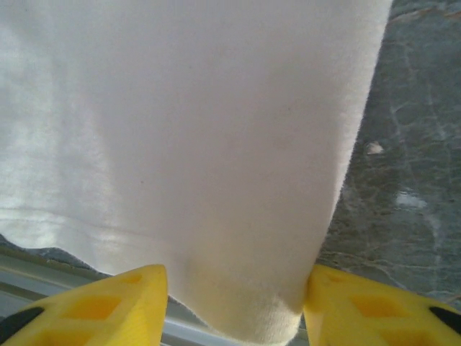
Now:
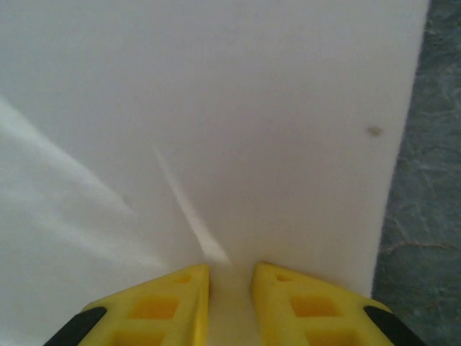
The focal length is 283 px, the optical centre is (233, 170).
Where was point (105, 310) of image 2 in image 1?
on the gripper
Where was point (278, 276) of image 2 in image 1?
on the gripper
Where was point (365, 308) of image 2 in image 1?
on the gripper
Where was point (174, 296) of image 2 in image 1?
on the gripper
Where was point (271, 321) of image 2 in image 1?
on the gripper
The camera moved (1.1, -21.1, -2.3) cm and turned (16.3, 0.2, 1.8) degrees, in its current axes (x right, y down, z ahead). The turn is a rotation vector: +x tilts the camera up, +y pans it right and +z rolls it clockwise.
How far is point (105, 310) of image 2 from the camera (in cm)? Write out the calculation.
In image 1: it moves with the camera, so can't triangulate
Estimated depth: about 6.3 cm
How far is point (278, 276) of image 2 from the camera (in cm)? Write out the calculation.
In image 1: it moves with the camera, so can't triangulate
Estimated depth: about 8.0 cm
